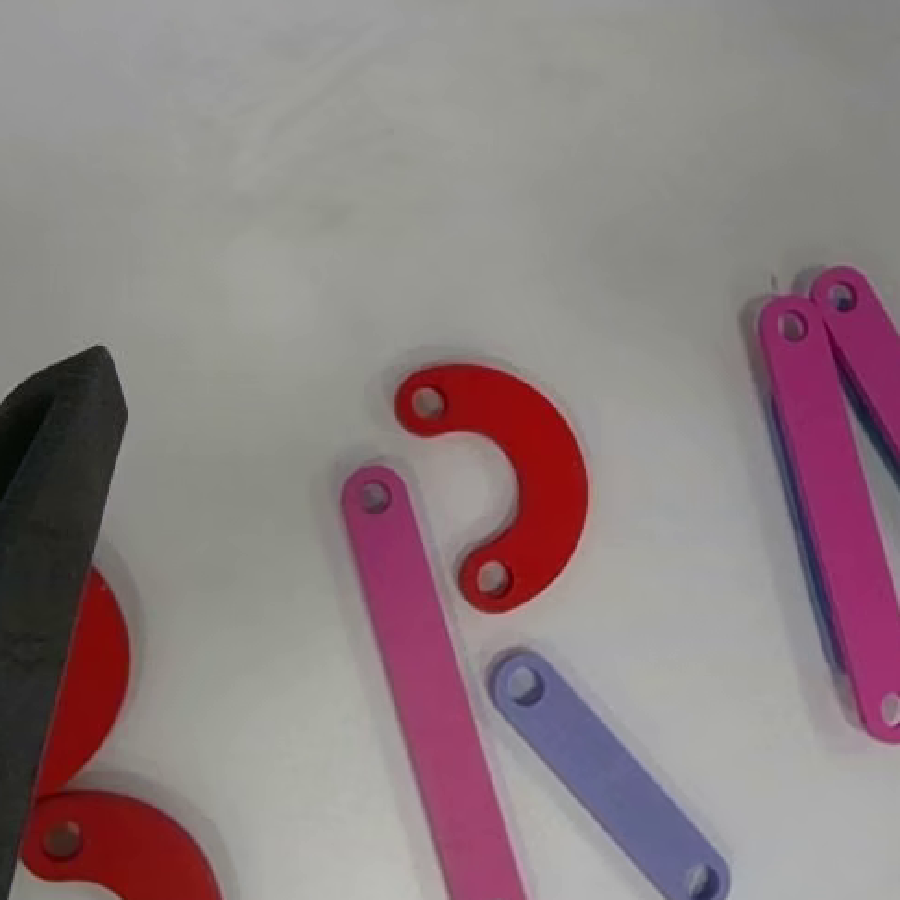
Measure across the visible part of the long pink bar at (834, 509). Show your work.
Real span: about 12.9 cm
Edge pixels: (779, 298), (895, 742)
Apparent span = sqrt((895 - 779)^2 + (742 - 298)^2) = 459 px
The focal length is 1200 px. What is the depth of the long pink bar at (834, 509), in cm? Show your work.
Distance from the camera = focal length * real span / apparent span = 1200 * 12.9 / 459 = 33.7 cm
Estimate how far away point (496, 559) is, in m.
0.32
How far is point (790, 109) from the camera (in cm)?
37.1
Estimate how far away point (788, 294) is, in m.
0.35
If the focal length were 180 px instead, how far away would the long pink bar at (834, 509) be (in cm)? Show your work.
Distance from the camera = focal length * real span / apparent span = 180 * 12.9 / 459 = 5.1 cm
